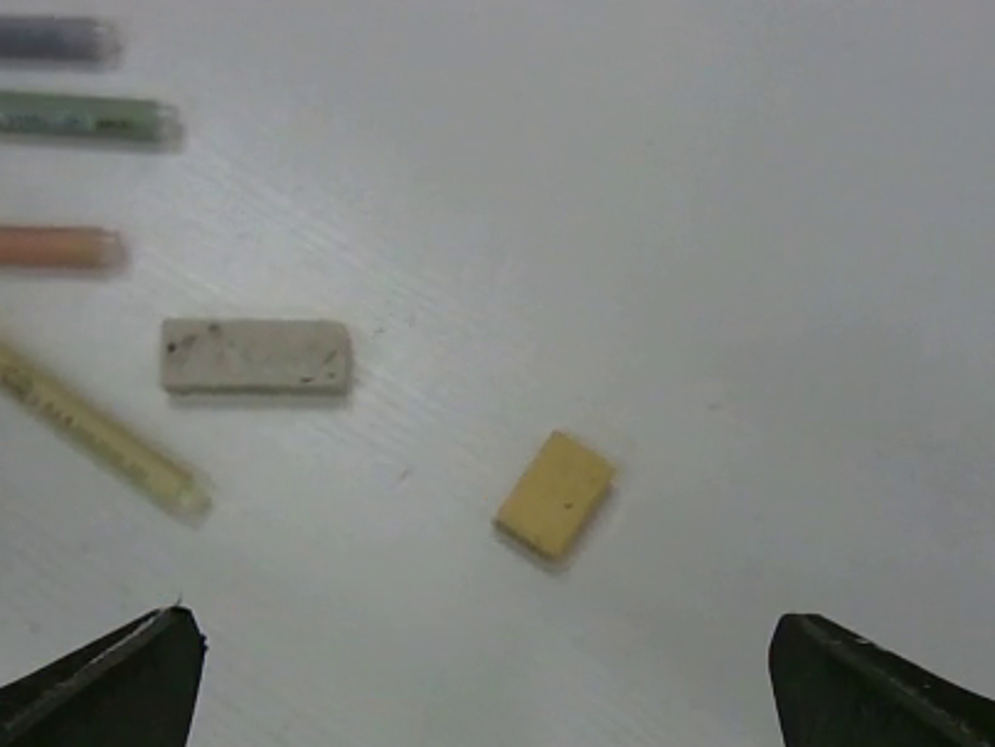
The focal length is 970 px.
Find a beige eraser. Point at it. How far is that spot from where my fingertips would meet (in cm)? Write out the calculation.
Where the fingertips would meet: pixel (479, 632), depth ~ 14.9 cm
Beige eraser: pixel (562, 489), depth ~ 27.9 cm
Ahead = object depth - fingertip depth = 27.9 - 14.9 = 13.0 cm
Right of the fingertips ~ 2.4 cm
Down from the fingertips ~ -2.3 cm
Distance = sqrt(ahead**2 + right**2 + down**2) = sqrt(13.0**2 + 2.4**2 + (-2.3)**2) = 13.4 cm
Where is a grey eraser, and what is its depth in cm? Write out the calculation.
Location: (205, 353)
Edges: (161, 356), (350, 356)
Span in the image = 350 - 161 = 189 px
Actual span ~ 5.4 cm
Distance = focal length * actual span / span in the image = 970 * 5.4 / 189 = 27.7 cm
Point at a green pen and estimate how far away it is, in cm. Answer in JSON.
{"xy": [8, 112], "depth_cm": 29.2}
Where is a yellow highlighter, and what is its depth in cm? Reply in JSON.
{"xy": [151, 469], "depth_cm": 27.3}
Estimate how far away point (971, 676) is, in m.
0.290
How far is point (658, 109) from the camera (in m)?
0.318
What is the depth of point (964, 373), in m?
0.309
